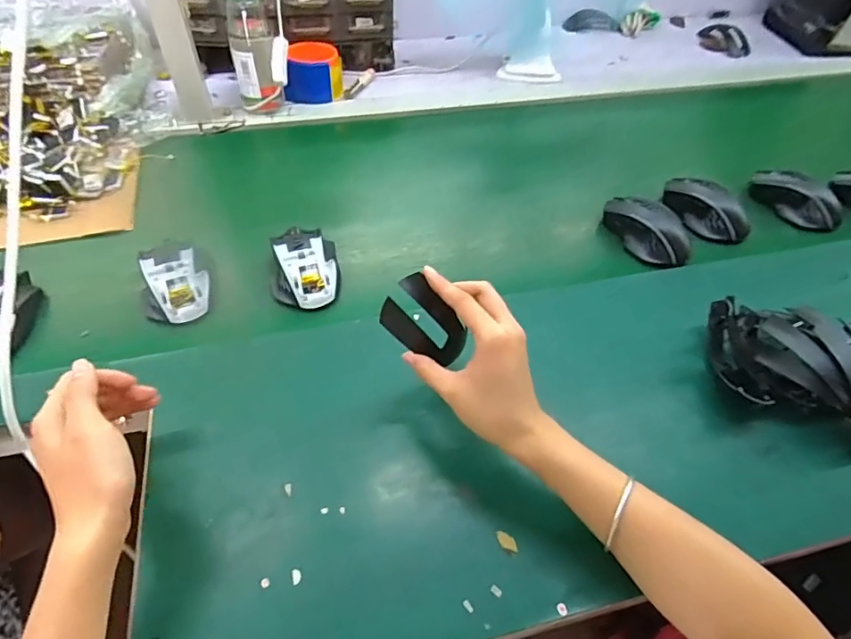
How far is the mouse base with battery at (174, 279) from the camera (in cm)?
53.7
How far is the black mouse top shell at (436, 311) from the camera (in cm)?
40.2
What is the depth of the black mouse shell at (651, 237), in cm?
62.2
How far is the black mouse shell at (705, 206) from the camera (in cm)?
65.5
